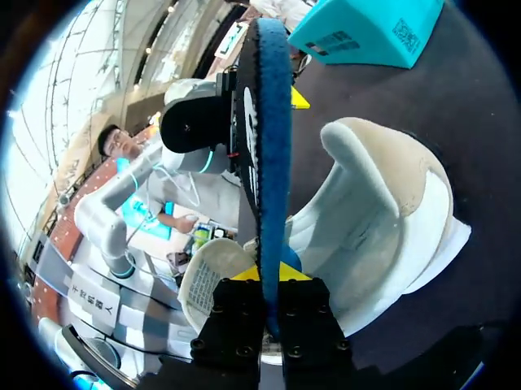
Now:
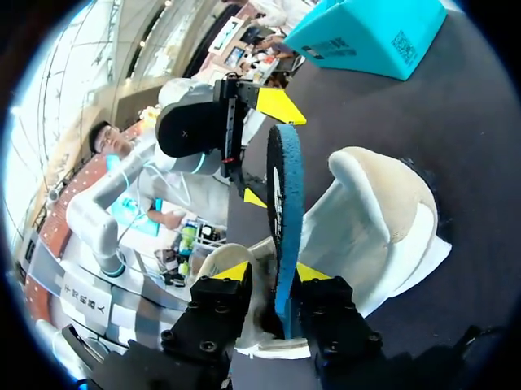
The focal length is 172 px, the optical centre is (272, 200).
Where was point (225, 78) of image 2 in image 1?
[227, 71]
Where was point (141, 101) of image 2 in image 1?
[150, 107]
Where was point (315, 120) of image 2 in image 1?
[323, 115]
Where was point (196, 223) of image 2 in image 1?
[208, 225]
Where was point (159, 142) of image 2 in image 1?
[163, 137]
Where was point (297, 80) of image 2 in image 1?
[303, 78]
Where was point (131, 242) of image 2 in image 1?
[141, 244]
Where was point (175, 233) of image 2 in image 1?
[187, 236]
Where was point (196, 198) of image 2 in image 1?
[206, 200]
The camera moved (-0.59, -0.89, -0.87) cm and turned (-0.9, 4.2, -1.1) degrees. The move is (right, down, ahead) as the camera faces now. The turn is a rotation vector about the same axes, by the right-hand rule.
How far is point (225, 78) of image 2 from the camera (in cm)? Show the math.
In image 1: (227, 71)
Lens distortion: too large to triangulate
Depth by eye ≈ 13.9 cm
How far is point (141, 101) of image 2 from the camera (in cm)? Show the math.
In image 1: (150, 107)
Lens distortion: too large to triangulate
Depth by eye ≈ 398.6 cm
